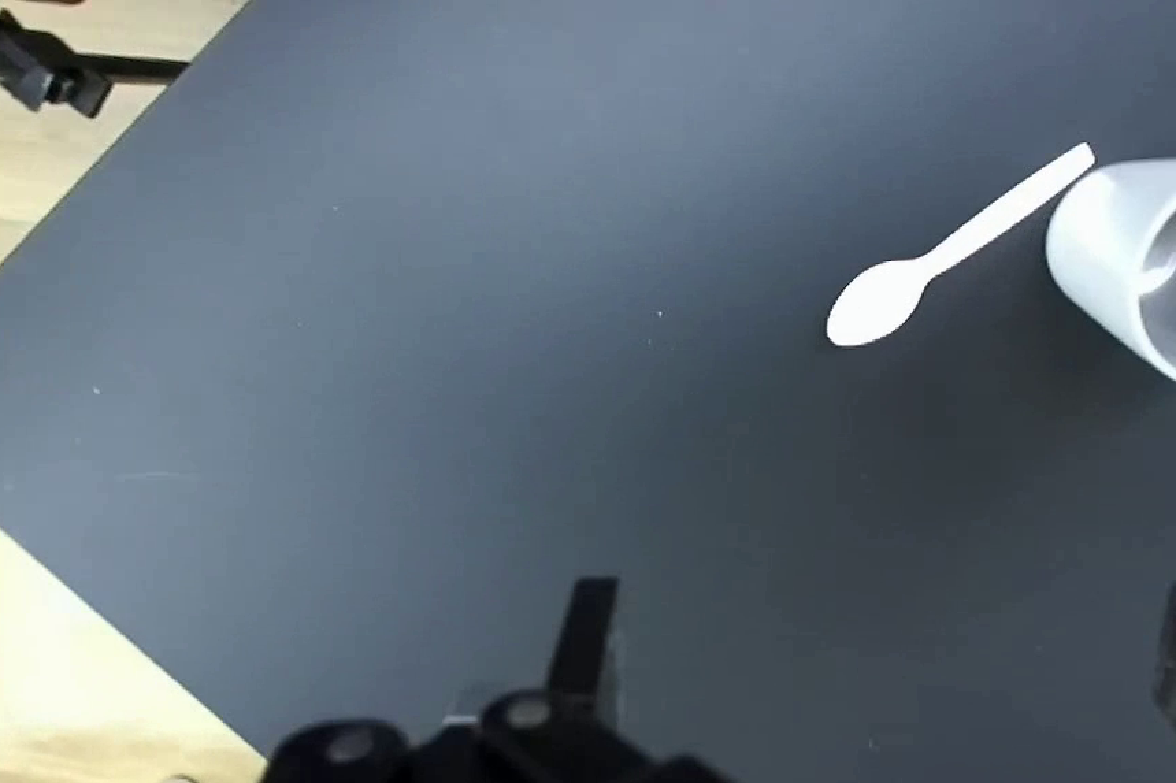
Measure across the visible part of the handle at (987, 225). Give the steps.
Real size ≈ 9.0 cm
Opposite edges: (929, 268), (1091, 150)
Size in pixels = √((1091 − 929)² + (268 − 150)²) = 200 px
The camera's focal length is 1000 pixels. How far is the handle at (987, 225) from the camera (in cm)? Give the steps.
Distance = focal length × real size / size in pixels = 1000 × 9.0 / 200 = 45.0 cm
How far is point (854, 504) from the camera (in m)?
0.537
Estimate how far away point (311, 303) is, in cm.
50.4
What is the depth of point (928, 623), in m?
0.565
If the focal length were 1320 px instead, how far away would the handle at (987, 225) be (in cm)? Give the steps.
Distance = focal length × real size / size in pixels = 1320 × 9.0 / 200 = 59.4 cm
